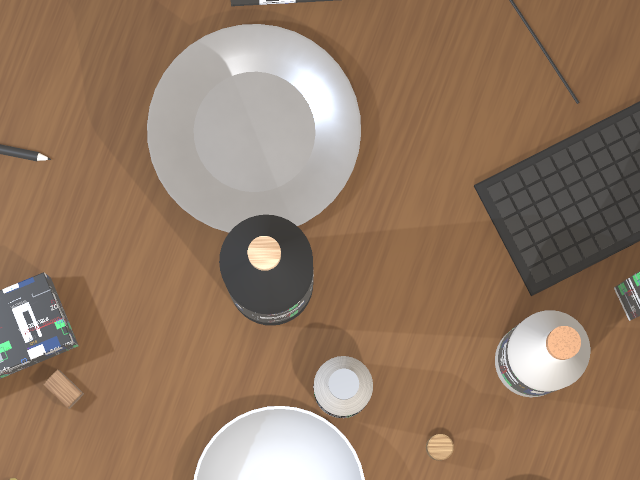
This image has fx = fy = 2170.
The range from the camera to the bottle at [343, 387] is 2.12 meters.
From the surface at [327, 427] to the plate at [253, 127] it is 0.33 meters.
A straight line from the surface at [180, 131] to the bottle at [343, 387] would be 0.34 meters long.
In this image, the depth of the plate at [253, 127] is roughly 2.28 meters.
In this image, the depth of the surface at [354, 318] is roughly 2.26 meters.
The depth of the surface at [327, 427] is 2.21 meters.
Measured in 3D, the distance from the surface at [528, 395] to the surface at [583, 143] is 0.27 meters.
